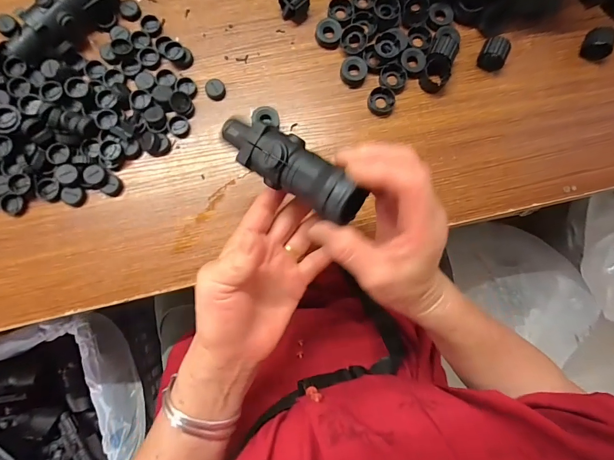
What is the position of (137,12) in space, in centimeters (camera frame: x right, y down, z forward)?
(-19.0, -24.5, 37.8)

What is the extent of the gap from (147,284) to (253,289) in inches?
5.82

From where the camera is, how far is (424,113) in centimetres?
39.5

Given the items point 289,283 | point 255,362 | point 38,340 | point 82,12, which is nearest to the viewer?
point 255,362

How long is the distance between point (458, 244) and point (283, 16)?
0.587m

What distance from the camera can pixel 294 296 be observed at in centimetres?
29.4

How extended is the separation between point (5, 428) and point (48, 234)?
0.488 meters

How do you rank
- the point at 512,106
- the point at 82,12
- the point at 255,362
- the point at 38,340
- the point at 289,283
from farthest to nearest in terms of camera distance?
1. the point at 38,340
2. the point at 512,106
3. the point at 82,12
4. the point at 289,283
5. the point at 255,362

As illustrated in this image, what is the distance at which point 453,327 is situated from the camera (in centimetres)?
29.3

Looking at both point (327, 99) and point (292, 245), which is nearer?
point (292, 245)

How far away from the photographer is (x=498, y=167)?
1.305 feet

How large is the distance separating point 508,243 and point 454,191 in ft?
1.480

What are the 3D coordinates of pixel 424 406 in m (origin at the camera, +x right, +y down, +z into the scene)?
(0.097, 0.145, 0.281)

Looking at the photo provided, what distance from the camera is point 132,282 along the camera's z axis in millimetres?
351

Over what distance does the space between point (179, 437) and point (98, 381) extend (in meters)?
0.406

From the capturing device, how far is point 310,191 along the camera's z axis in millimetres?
233

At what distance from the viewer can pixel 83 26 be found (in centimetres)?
36.2

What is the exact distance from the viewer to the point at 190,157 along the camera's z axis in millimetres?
370

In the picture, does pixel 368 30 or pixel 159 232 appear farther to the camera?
pixel 368 30

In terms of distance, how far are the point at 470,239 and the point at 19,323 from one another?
2.544ft

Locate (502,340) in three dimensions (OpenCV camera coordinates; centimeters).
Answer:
(18.4, 10.4, 32.0)

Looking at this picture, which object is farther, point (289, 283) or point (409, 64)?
point (409, 64)

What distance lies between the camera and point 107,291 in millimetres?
351
